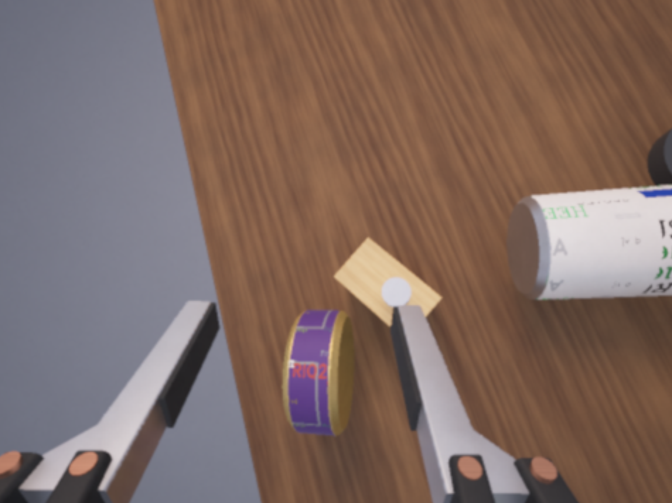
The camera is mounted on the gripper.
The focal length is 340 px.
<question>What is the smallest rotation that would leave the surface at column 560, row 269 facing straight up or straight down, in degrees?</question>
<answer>35</answer>
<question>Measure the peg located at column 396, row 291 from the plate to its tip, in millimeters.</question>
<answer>14</answer>
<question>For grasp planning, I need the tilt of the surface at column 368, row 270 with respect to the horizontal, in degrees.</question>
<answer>0</answer>
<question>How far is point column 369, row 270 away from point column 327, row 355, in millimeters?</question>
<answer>66</answer>
